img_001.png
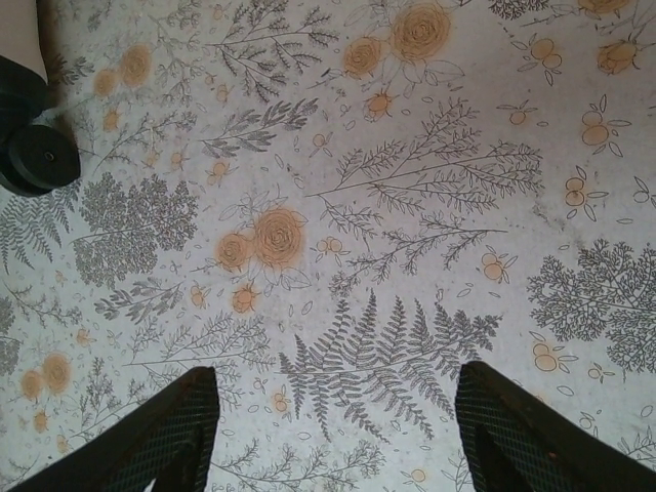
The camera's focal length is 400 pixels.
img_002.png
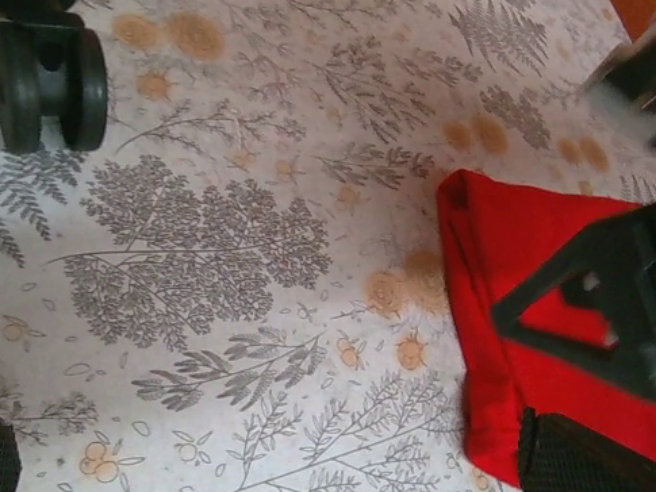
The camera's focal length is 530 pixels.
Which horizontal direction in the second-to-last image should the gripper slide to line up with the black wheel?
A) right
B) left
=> B
